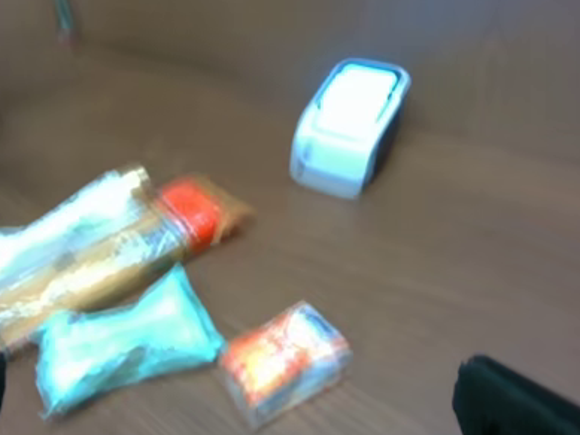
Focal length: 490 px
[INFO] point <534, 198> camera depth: 20.8 in
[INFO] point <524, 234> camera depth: 19.0 in
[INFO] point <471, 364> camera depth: 3.7 in
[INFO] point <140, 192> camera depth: 18.4 in
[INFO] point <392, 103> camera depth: 20.9 in
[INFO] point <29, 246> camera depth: 16.0 in
